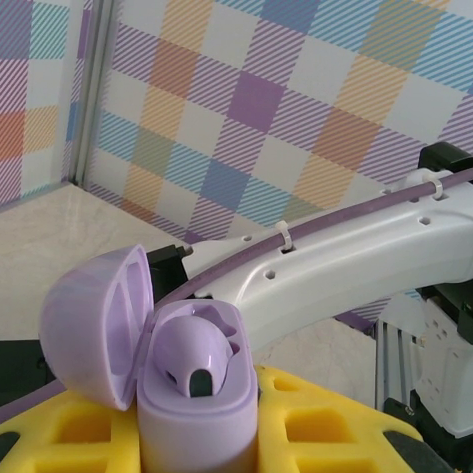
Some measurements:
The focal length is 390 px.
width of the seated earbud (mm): 13
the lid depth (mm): 59
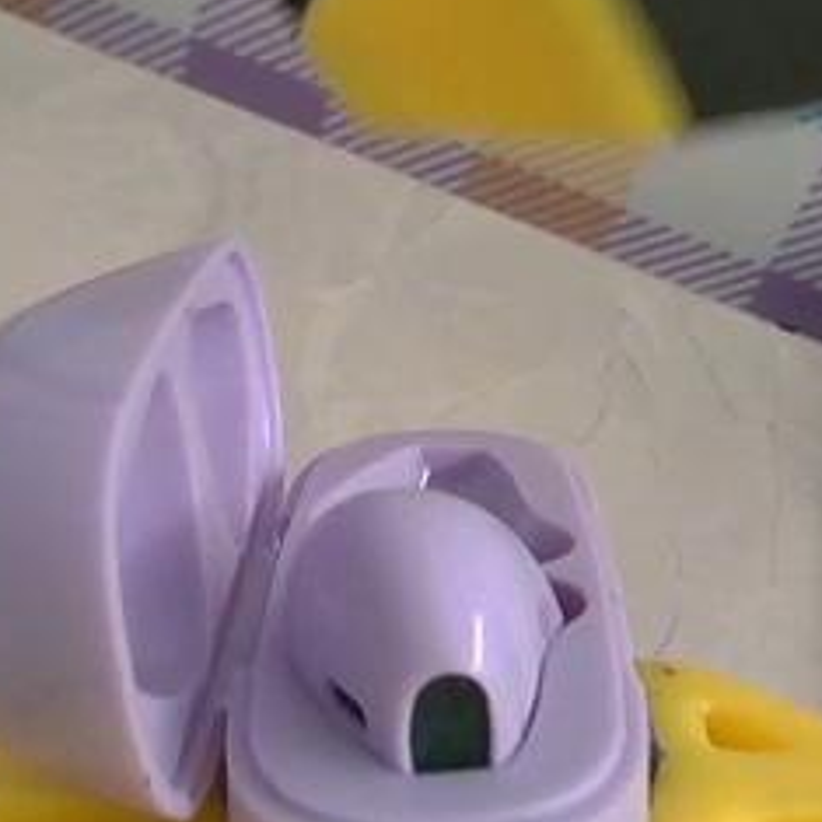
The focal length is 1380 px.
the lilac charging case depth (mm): 59
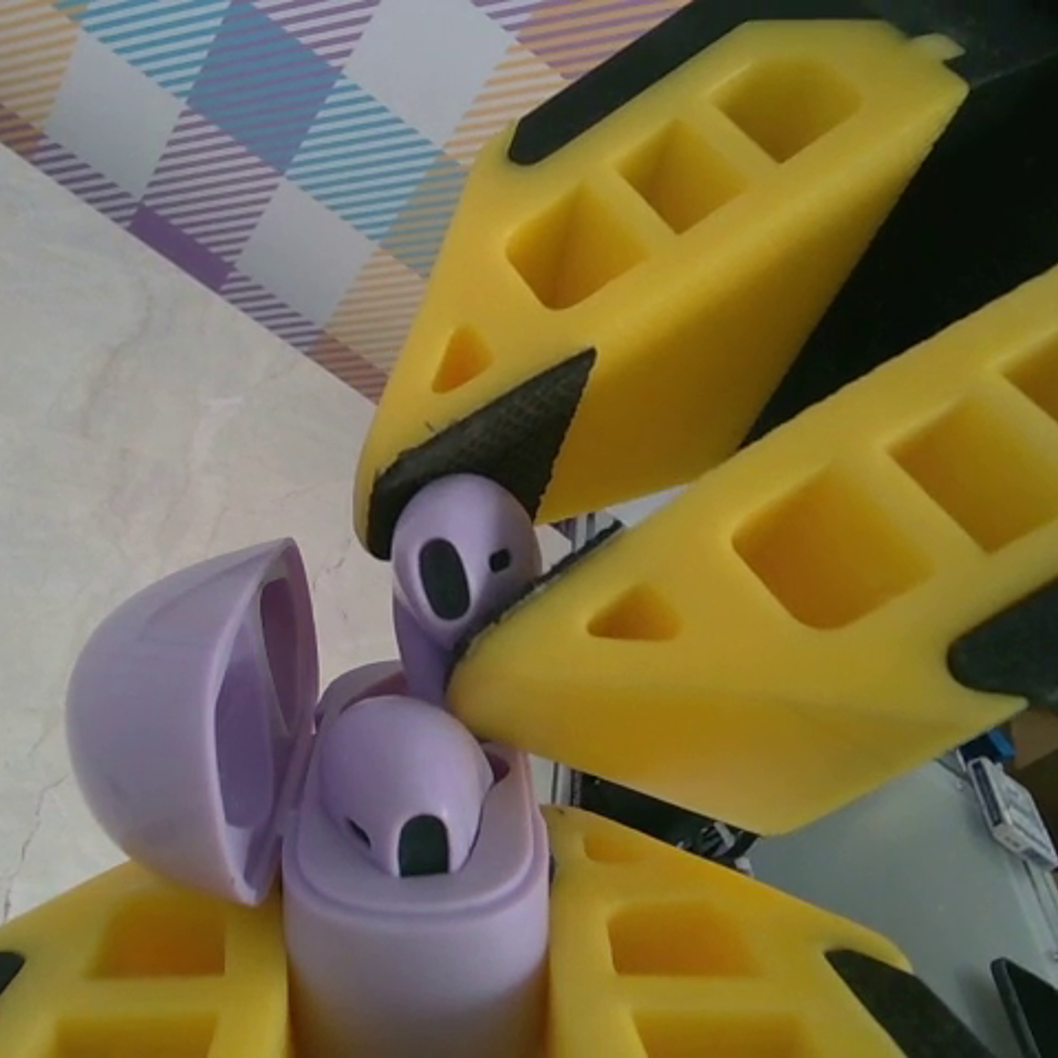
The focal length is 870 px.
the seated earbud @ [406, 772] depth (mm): 61
